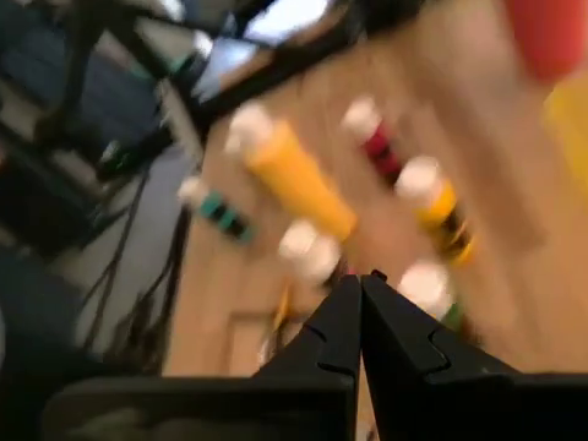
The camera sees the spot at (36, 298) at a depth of 2.197 m.
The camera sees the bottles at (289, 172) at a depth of 0.336 m.
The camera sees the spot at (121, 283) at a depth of 2.241 m.
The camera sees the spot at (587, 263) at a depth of 0.267 m.
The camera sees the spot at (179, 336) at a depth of 0.464 m.
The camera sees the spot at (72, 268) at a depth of 2.697 m.
